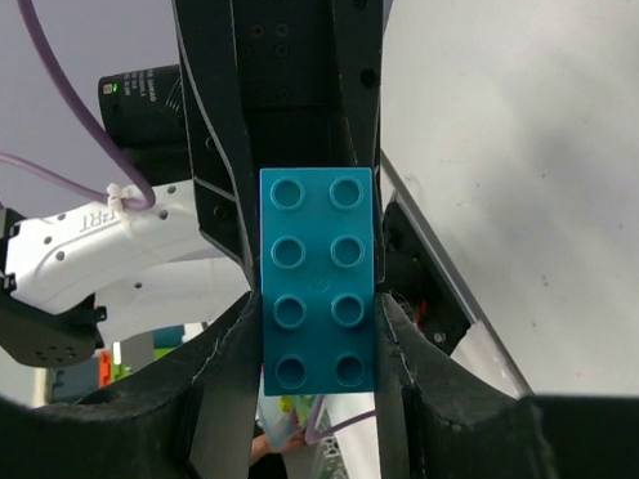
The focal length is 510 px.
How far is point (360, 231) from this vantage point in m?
0.140

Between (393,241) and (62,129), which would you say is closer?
(393,241)

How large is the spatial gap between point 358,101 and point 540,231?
0.267 meters

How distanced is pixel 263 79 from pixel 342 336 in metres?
0.119

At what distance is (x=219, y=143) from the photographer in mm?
181

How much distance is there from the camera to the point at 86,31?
0.589 m

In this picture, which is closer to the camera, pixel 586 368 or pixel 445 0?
pixel 586 368

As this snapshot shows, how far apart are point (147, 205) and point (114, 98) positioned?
10.1 cm

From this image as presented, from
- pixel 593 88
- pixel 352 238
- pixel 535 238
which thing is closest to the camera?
pixel 352 238

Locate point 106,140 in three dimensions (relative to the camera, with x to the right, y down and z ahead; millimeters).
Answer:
(-115, -53, 276)

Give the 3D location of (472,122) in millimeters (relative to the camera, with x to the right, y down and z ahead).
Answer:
(145, -111, 474)

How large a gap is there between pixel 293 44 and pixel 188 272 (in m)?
0.322

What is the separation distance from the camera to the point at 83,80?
62.6 cm

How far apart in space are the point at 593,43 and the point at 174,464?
14.84 inches

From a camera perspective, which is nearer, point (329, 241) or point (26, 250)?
point (329, 241)

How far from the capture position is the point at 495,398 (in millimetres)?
72

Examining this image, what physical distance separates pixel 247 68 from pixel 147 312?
328 millimetres

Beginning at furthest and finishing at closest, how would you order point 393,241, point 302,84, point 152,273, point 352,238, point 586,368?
point 393,241 → point 152,273 → point 586,368 → point 302,84 → point 352,238

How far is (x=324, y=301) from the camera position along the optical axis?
0.138 metres

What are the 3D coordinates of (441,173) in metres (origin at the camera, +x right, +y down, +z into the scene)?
(0.129, -0.070, 0.531)

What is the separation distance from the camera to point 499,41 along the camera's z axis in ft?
1.410

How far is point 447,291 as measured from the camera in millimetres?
514

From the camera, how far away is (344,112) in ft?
0.625
